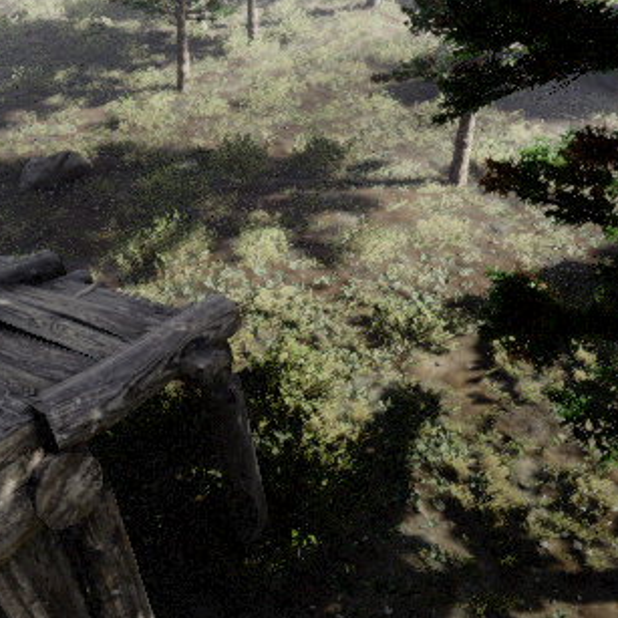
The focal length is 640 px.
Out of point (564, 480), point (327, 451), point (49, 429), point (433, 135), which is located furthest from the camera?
point (433, 135)

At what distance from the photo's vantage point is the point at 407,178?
16.2m

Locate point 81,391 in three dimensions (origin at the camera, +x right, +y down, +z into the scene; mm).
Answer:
(-1566, 561, 4245)

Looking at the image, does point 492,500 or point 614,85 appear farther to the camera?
point 614,85

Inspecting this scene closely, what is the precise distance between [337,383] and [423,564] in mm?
2973

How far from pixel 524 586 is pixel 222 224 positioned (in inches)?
362

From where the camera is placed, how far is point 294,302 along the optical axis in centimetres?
1160

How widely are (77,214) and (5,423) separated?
1164 cm

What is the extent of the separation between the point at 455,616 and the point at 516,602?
0.71 meters

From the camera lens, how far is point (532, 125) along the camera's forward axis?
747 inches

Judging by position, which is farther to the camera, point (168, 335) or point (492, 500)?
point (492, 500)

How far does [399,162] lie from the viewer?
670 inches

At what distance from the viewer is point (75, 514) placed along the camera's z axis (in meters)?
4.24

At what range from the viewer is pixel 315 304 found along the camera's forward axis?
11.6m

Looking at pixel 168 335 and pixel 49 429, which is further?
pixel 168 335

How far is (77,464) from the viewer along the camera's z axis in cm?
417

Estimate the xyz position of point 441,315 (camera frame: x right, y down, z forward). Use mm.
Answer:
(2223, 91, 11539)

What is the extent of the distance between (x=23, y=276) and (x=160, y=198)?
917cm

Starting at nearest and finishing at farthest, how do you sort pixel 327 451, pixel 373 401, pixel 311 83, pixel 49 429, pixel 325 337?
pixel 49 429 → pixel 327 451 → pixel 373 401 → pixel 325 337 → pixel 311 83

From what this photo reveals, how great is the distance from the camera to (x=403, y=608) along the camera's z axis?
7.19 meters

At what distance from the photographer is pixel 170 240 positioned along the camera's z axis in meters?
12.5

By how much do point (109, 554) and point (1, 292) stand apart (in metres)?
2.72

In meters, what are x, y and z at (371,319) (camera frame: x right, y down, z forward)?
(1.03, 0.16, 11.53)
